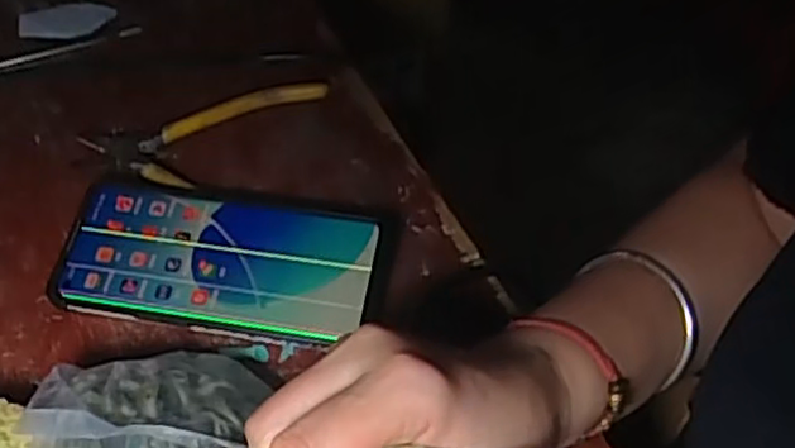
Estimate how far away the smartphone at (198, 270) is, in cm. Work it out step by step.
Edges: (66, 240), (375, 291)
Real size across the view ≈ 15.9 cm
Size in the image = sqrt((375 - 66)^2 + (291 - 240)^2) = 313 px
Focal length ≈ 840 px
Distance = focal length * real size / size in the image = 840 * 15.9 / 313 = 42.7 cm
